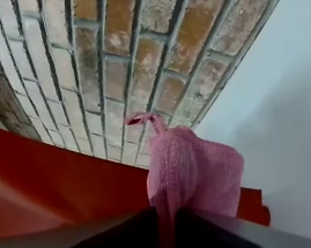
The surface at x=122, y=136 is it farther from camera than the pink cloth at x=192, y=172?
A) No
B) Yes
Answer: B) Yes
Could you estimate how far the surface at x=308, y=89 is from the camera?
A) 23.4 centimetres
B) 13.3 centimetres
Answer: B) 13.3 centimetres
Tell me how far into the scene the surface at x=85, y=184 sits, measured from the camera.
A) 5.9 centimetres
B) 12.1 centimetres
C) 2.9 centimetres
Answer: B) 12.1 centimetres
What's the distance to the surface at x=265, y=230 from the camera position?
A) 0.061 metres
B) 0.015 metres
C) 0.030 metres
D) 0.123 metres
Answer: A) 0.061 metres
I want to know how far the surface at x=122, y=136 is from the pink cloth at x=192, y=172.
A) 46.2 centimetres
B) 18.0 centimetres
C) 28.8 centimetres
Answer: A) 46.2 centimetres
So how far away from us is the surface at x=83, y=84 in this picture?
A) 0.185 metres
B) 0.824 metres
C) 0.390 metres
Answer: C) 0.390 metres
